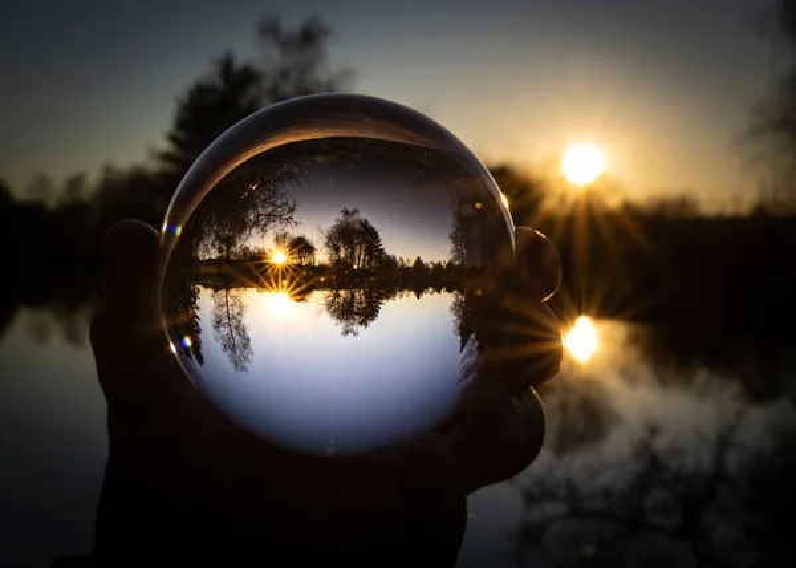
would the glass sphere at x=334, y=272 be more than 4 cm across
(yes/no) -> yes
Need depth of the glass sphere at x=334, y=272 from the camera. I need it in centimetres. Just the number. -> 24.6
